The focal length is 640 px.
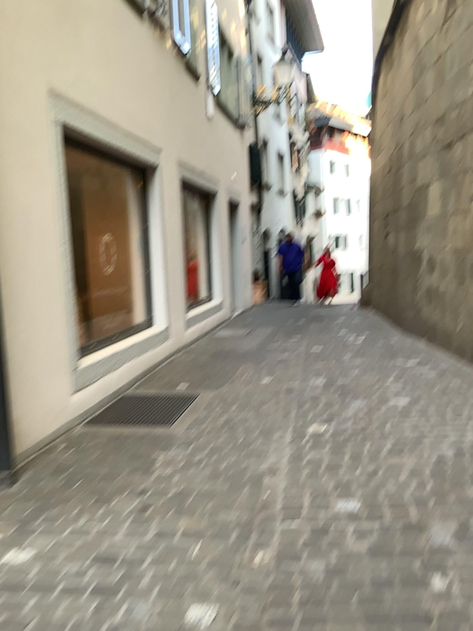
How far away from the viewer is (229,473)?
10.9 ft

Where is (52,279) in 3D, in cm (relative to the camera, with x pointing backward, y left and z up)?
(-411, 119, 23)

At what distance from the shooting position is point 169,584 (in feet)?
7.45

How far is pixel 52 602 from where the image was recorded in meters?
2.16

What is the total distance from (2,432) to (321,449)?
175 centimetres

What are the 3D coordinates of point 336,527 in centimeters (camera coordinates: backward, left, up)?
(-266, -42, -88)

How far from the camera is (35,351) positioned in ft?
12.6

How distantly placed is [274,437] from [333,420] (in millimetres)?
512

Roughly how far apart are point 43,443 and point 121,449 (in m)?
0.50

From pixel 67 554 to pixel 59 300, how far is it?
2.03m

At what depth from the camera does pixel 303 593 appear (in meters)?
2.19

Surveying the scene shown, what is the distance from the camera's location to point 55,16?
14.1 feet

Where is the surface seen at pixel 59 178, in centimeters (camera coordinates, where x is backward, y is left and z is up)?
(-434, 122, 94)

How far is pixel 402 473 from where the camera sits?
3184 mm

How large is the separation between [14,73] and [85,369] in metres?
2.15

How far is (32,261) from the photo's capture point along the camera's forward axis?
12.7ft

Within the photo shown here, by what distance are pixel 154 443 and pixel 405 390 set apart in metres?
2.05

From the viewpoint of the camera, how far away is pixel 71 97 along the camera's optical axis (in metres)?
4.59
